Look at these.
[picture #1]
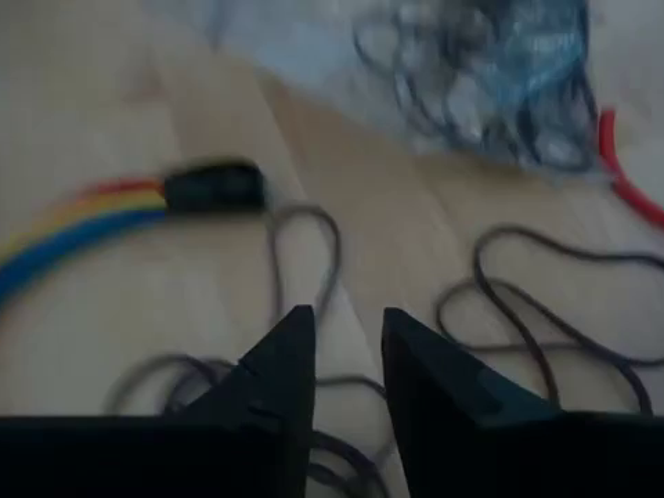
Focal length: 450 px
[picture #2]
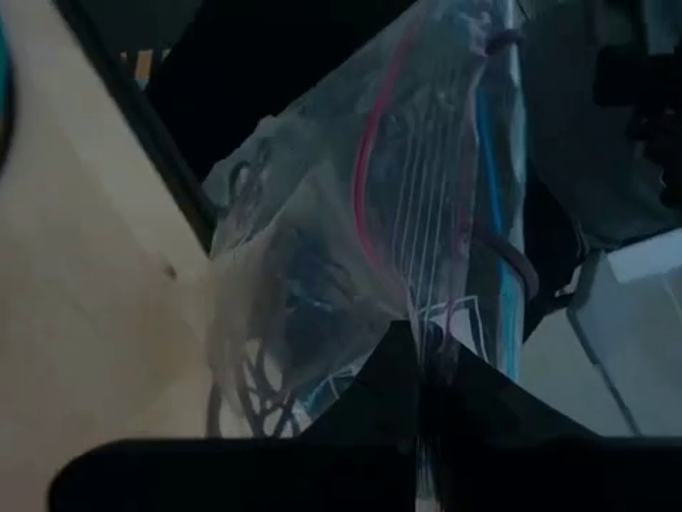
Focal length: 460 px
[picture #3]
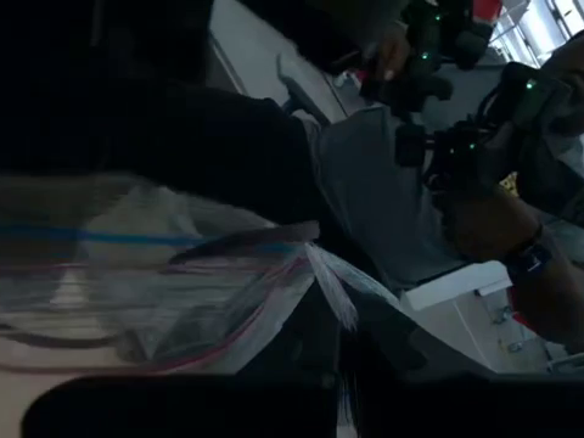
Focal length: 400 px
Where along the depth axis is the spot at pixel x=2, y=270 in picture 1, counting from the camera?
About 17.0cm.
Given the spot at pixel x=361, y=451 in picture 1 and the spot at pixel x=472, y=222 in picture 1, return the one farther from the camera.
The spot at pixel x=472, y=222 in picture 1 sits farther back.
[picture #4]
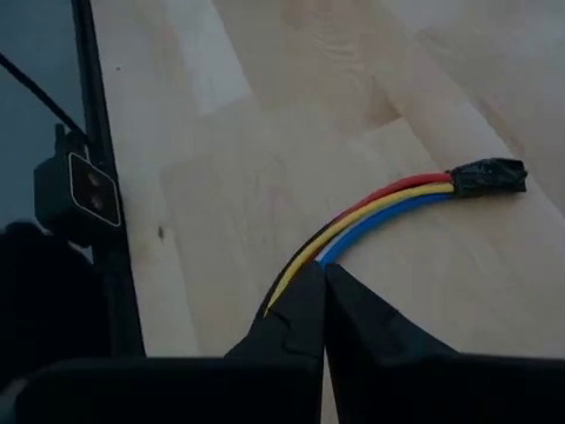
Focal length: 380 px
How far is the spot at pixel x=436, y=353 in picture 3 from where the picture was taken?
6.3cm, roughly.
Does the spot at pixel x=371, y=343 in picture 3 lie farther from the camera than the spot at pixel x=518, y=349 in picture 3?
no
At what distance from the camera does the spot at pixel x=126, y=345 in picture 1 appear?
16.3cm, roughly.
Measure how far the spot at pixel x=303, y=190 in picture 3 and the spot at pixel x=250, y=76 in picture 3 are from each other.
Looks like 224.6cm.
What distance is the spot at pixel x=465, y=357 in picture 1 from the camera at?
It's roughly 7.5cm from the lens.
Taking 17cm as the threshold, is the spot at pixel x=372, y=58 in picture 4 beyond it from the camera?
yes
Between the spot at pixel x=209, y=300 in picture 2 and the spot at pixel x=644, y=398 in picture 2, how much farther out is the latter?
Looks like 203.8cm.
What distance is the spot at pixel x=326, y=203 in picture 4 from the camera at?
Somewhere near 24.0cm.
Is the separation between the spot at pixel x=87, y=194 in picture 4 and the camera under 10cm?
no
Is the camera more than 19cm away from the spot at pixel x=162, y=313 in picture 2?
yes
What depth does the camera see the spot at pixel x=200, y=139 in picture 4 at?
Somewhere near 28.5cm.
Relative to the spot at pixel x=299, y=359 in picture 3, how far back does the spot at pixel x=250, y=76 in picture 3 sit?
Close to 268.3cm.
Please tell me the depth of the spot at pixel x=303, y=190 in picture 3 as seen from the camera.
Estimated at 72.8cm.
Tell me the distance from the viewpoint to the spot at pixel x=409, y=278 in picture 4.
20.9cm or so.
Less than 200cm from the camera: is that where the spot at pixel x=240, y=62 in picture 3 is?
no
